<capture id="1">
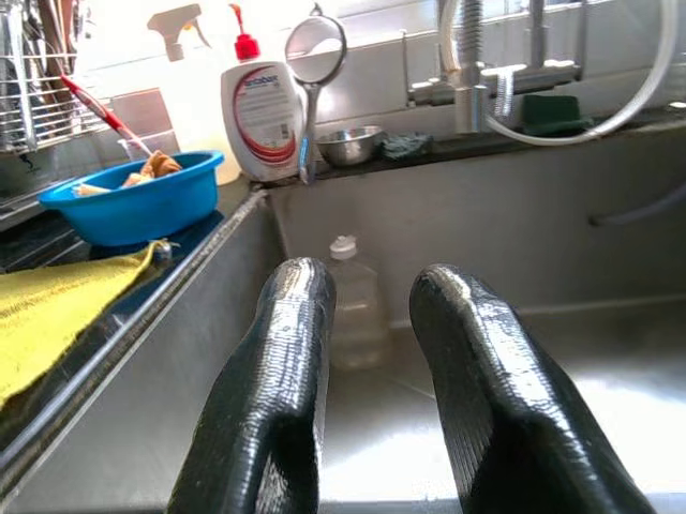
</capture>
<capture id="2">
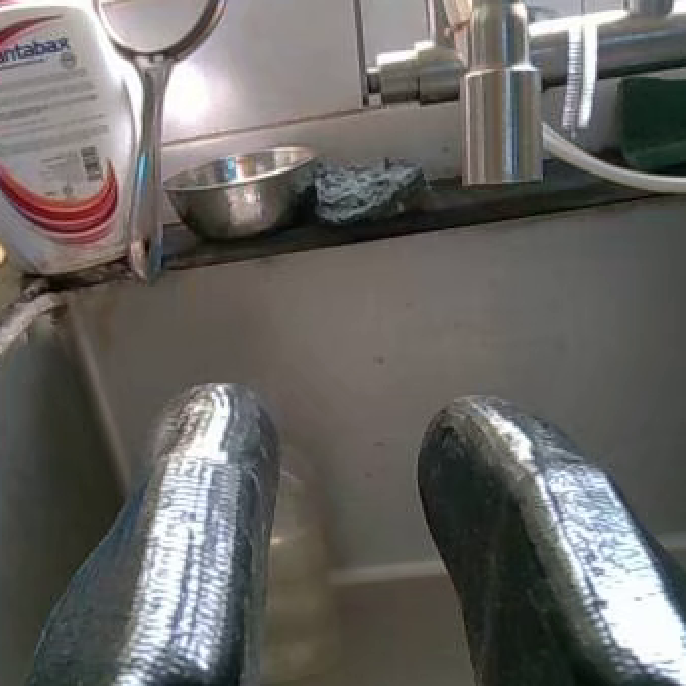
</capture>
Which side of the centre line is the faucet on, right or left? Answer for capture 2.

Right.

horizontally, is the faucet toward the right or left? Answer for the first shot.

Right.

